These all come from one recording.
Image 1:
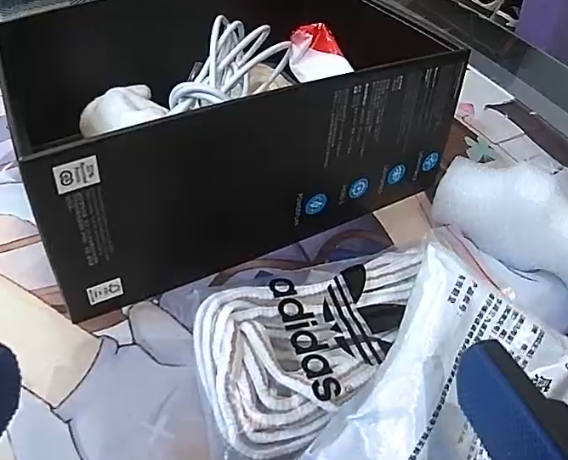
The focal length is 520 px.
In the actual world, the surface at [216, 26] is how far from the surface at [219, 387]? Approx. 15.5 centimetres
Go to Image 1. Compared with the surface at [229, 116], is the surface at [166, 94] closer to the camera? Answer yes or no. No
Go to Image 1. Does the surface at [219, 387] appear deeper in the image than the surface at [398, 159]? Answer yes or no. No
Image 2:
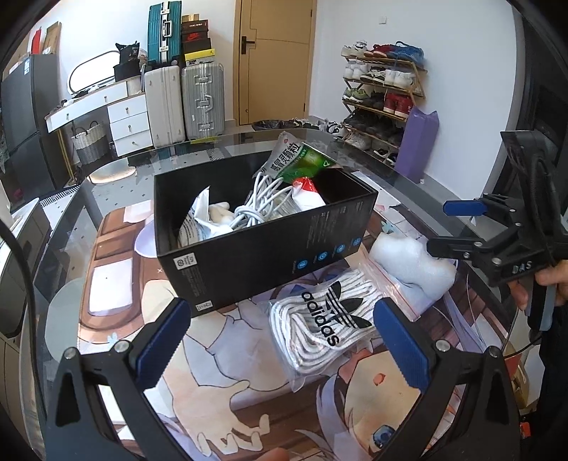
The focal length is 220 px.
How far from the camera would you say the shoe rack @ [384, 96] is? Approx. 129.4 centimetres
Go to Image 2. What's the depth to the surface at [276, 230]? Approx. 14.3 centimetres
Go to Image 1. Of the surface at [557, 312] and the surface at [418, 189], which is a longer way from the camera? The surface at [418, 189]
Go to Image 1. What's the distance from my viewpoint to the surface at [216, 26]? Approx. 21.9 centimetres
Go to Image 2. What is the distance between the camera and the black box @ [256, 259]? Approx. 15.0 centimetres
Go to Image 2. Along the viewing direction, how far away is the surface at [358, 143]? Approx. 170.0 centimetres
